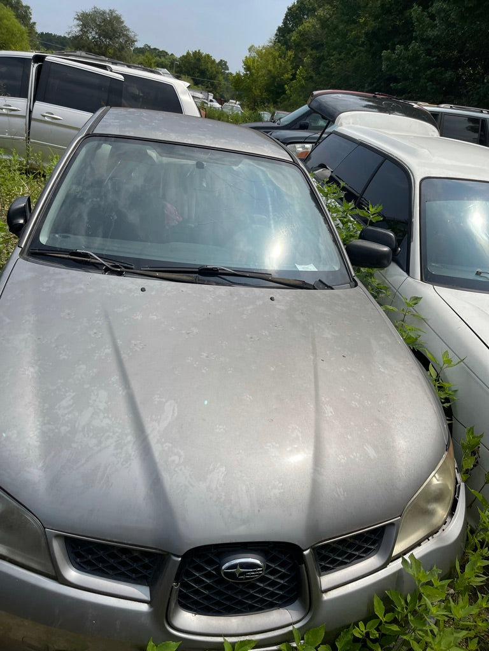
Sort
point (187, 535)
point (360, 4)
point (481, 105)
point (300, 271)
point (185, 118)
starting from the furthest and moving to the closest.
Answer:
point (360, 4) → point (481, 105) → point (185, 118) → point (300, 271) → point (187, 535)

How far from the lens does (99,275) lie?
7.73 ft

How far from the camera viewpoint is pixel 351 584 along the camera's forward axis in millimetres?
1655

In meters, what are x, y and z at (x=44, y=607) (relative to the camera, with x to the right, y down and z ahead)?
(-0.52, 0.73, 1.46)

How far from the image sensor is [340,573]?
165cm

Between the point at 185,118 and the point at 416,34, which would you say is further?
the point at 416,34

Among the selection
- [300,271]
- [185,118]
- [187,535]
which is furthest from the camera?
[185,118]

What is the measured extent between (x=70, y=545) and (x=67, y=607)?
150mm

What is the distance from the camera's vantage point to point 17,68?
24.0ft

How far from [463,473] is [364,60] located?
26968mm

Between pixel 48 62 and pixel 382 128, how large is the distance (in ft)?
14.9

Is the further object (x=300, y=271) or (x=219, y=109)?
(x=219, y=109)

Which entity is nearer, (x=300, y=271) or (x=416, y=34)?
(x=300, y=271)

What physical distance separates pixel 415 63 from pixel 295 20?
5802 centimetres

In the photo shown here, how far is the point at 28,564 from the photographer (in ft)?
4.84

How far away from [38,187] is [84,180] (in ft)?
13.0

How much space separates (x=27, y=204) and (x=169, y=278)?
1.06m

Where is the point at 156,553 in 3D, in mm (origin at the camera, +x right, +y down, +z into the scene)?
(-233, 603, 1482)

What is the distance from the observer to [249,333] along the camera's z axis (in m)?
2.18

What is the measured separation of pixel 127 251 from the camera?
100 inches

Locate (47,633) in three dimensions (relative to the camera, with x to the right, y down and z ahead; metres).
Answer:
(-0.52, 0.81, 1.47)

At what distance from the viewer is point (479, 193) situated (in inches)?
153

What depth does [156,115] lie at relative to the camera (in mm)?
3455
